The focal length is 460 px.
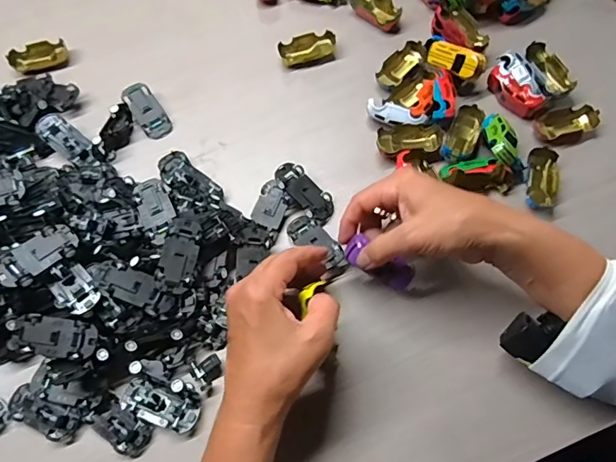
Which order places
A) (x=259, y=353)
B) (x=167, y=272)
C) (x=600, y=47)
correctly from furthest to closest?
(x=600, y=47), (x=167, y=272), (x=259, y=353)

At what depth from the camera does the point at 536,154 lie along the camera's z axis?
1.495 feet

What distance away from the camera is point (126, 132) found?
49.3 cm

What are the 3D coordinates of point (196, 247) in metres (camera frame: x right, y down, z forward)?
(-0.097, 0.015, 0.402)

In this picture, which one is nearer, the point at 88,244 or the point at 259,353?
the point at 259,353

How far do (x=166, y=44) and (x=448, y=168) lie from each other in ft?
1.177

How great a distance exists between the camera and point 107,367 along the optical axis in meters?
0.397

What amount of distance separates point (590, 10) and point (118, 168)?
588 millimetres

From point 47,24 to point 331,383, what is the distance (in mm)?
543

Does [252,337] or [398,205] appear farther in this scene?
[398,205]

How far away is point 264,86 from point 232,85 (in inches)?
1.45

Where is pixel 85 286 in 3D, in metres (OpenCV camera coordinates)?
(-0.186, 0.047, 0.383)

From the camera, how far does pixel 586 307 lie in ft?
1.061

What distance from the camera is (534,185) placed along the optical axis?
460 millimetres

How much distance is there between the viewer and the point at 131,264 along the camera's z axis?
387 millimetres

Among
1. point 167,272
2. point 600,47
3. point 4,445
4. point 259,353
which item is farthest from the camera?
point 600,47

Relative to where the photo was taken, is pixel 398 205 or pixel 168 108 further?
pixel 168 108

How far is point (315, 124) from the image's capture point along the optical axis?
19.41 inches

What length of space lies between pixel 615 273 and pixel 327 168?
0.267m

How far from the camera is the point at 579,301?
32.9 centimetres

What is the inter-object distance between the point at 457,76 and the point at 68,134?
41.1 centimetres

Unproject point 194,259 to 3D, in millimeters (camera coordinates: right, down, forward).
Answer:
(-99, 25, 399)

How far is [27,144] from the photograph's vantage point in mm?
483
